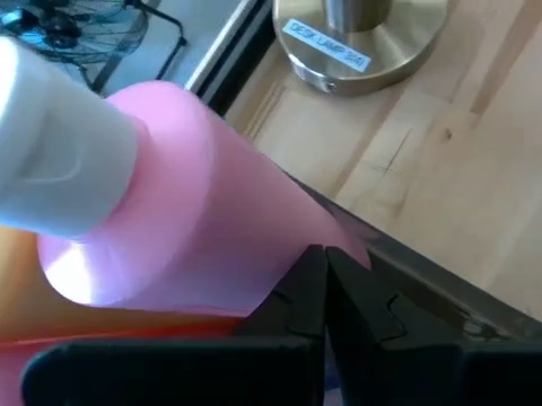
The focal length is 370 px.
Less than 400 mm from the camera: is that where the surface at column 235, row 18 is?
yes

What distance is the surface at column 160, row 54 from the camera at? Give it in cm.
148.0 cm

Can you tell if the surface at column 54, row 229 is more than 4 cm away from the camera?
yes

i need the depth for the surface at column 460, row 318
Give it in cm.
16.0 cm

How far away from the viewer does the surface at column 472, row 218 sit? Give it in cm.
17.4 cm

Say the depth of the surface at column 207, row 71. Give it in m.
0.235 m

